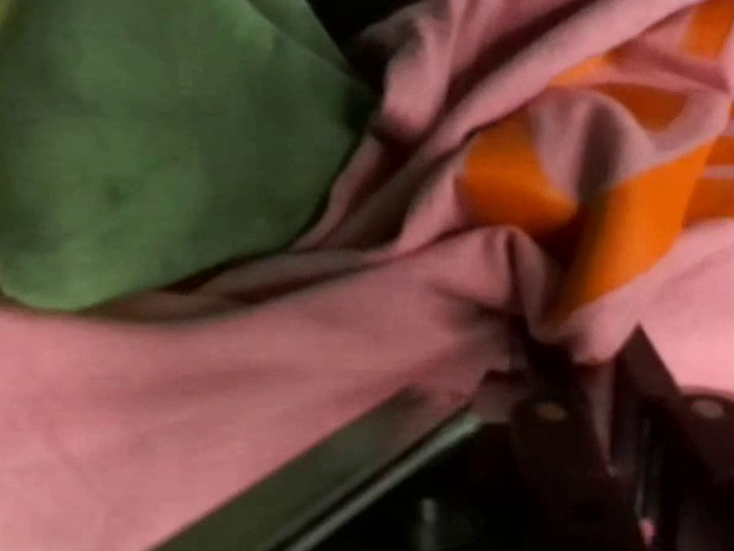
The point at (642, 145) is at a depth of 0.147 m.
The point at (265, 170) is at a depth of 0.173 m.
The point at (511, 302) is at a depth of 0.156 m.
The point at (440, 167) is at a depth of 0.159 m.
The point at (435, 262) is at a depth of 0.158 m.
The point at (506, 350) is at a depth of 0.158 m.
